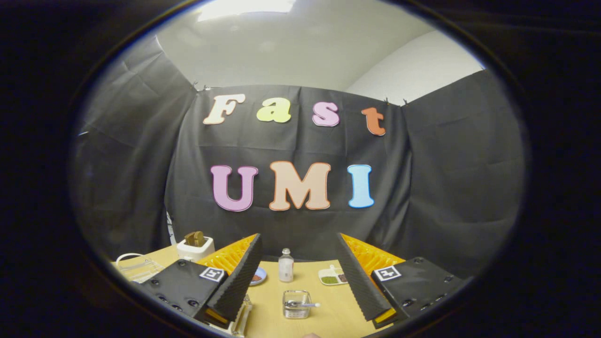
Depth-wise, how much farther is the point at x=382, y=180 than the point at x=326, y=288? Reply in plain English. 486 mm, approximately.
How far from the camera would you say the point at x=197, y=153 is? Reply in plain English. Around 843 mm.
Need depth of the point at x=261, y=76 from the camera. Reply in plain English. It's roughly 2067 mm from the lens.
Say the depth of the point at x=208, y=192. Reply in plain English. Approximately 802 mm.
Distance between the point at x=354, y=100 and the point at x=208, y=192 please
Reply in plain English. Estimated: 1362 mm.
please estimate depth for the point at x=299, y=70
Reply in plain English. I'd estimate 2074 mm.
How far do you reckon the point at x=197, y=153 is from the point at x=382, y=180? Reply in plain English. Somewhere around 1255 mm.
